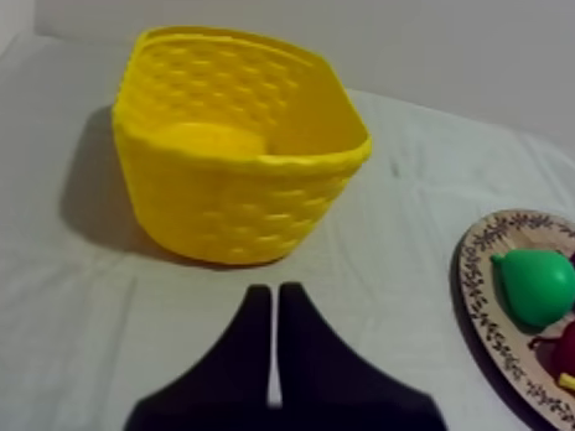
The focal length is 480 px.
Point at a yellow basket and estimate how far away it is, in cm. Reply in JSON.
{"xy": [243, 135], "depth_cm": 52.9}
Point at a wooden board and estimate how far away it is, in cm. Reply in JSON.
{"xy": [509, 229], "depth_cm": 48.7}
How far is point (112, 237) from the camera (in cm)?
37.9
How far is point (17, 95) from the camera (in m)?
0.51
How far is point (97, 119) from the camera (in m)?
0.51
